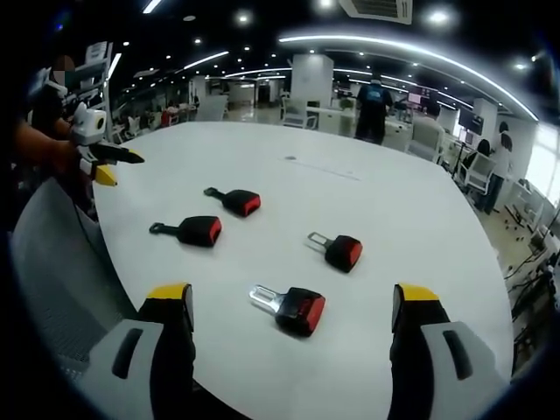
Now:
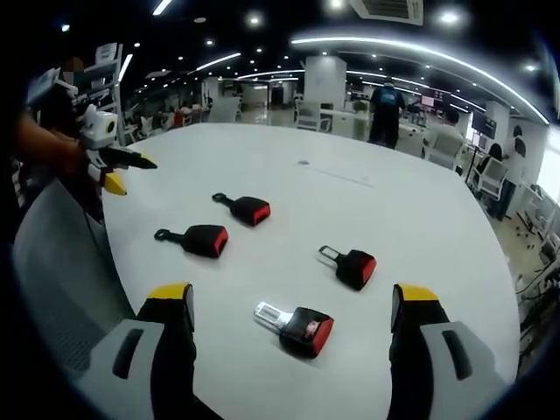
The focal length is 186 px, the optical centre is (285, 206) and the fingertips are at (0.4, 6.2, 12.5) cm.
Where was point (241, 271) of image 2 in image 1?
[235, 258]
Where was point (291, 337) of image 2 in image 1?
[286, 315]
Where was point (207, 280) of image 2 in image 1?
[203, 268]
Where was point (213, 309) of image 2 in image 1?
[209, 295]
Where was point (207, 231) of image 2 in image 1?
[202, 222]
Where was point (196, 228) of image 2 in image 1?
[191, 220]
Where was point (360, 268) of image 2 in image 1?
[347, 251]
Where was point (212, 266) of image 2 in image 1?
[207, 255]
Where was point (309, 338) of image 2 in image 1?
[303, 315]
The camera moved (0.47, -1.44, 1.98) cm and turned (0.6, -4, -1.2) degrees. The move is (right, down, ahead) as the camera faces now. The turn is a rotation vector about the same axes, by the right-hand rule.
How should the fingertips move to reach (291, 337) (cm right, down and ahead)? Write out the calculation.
In image 1: (286, 315)
Lens distortion: too large to triangulate
Depth by eye ≈ 15.7 cm
Right of the camera ≈ 0.6 cm
Down from the camera ≈ 13.6 cm
Offset = (right, down, depth) − fingertips = (0.6, 13.6, 15.7) − (0.4, 6.2, 12.5) = (0.2, 7.4, 3.2) cm
If I closed now, would that point be between the fingertips? no
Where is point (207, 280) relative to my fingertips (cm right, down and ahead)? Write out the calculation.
In image 1: (203, 268)
Lens distortion: too large to triangulate
Depth by eye ≈ 24.4 cm
Right of the camera ≈ -11.7 cm
Down from the camera ≈ 11.0 cm
Offset = (right, down, depth) − fingertips = (-11.7, 11.0, 24.4) − (0.4, 6.2, 12.5) = (-12.1, 4.8, 11.9) cm
If I closed now, would that point be between the fingertips? no
